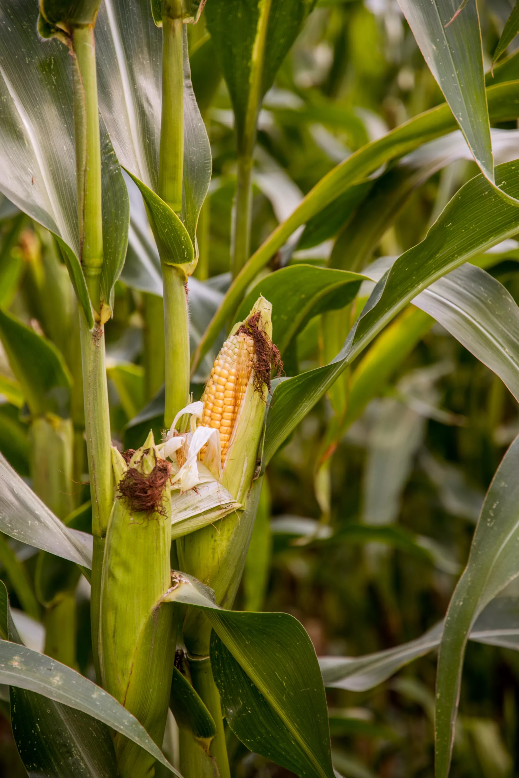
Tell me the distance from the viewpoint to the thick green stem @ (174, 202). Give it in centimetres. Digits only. 58.1
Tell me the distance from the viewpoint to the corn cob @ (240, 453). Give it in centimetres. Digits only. 58.4
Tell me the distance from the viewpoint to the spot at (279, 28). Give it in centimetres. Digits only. 74.9
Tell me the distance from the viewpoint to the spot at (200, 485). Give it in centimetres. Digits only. 56.5
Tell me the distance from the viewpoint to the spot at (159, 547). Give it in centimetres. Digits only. 54.5
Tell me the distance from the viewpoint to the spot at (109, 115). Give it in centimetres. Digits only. 62.1
